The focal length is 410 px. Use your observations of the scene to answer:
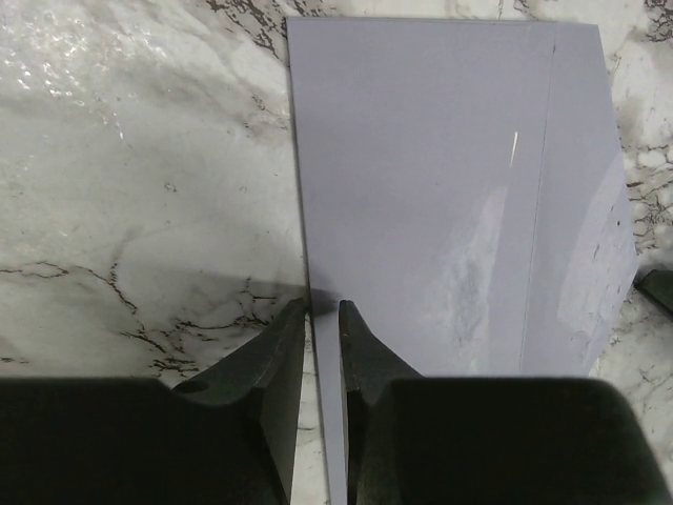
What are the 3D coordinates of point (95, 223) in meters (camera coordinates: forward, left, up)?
(0.117, 0.070, 0.010)

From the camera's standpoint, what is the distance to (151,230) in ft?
0.406

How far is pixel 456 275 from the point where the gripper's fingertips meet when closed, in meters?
0.067

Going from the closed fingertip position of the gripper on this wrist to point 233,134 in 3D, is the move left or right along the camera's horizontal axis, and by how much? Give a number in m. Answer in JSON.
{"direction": "left", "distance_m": 0.026}

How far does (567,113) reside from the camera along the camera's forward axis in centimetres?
18.0

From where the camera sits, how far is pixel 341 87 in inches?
5.29

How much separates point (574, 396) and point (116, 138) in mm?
122

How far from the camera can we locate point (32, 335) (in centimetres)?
11.9

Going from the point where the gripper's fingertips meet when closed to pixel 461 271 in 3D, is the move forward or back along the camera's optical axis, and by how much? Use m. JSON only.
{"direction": "forward", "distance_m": 0.032}

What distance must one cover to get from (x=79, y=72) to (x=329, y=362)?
0.411 feet

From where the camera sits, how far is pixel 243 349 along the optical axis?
97mm

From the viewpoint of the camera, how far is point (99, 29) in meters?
0.104

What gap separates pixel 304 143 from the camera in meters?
0.134

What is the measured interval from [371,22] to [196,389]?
121 mm

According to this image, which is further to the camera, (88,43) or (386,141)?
(386,141)

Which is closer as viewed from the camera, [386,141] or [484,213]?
[386,141]

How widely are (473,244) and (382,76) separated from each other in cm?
8.1

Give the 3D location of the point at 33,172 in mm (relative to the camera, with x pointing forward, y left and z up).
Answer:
(107, 81, 22)

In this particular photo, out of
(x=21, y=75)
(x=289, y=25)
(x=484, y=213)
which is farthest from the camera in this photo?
(x=484, y=213)

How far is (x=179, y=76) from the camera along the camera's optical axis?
114 mm

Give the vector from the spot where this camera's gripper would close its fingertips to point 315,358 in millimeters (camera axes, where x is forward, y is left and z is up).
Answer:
(15, 3, -21)

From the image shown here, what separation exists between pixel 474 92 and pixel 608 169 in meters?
0.095

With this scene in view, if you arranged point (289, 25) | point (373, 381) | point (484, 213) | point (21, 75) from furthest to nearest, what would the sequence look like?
point (484, 213), point (289, 25), point (21, 75), point (373, 381)

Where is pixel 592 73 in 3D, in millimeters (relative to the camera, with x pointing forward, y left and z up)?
(179, -111, 81)

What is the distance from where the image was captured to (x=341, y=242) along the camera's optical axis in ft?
0.496

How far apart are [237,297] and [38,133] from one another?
0.072m

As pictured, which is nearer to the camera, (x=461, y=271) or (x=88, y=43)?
(x=88, y=43)
